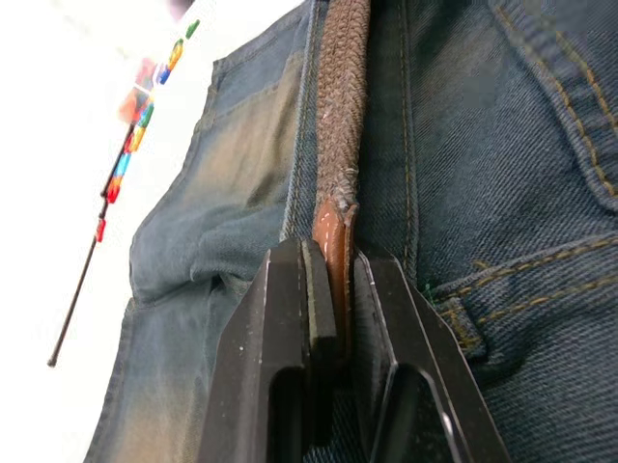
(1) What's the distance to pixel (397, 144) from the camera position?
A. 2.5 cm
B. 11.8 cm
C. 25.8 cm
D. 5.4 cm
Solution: B
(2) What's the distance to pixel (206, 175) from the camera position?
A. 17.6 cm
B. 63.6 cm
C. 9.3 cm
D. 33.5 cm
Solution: D
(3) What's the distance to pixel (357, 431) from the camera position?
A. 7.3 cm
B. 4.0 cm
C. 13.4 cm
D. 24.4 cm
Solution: A
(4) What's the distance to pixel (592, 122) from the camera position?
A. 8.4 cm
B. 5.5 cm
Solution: A
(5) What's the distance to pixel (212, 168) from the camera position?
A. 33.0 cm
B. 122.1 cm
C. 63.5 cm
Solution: A
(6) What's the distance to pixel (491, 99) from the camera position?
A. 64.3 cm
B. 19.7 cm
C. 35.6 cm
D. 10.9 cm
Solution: D
